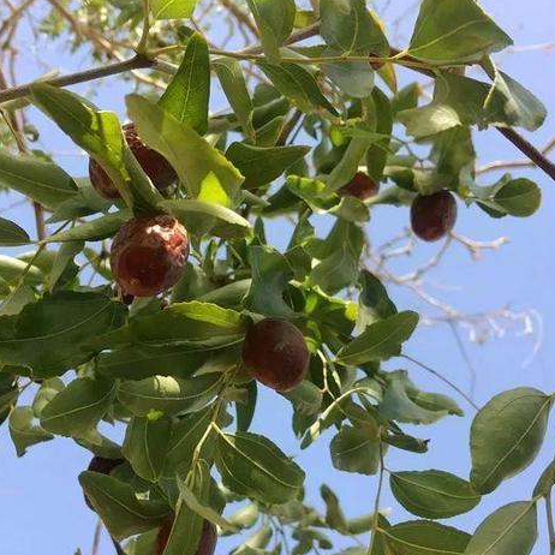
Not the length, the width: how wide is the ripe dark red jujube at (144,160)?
0.021 meters
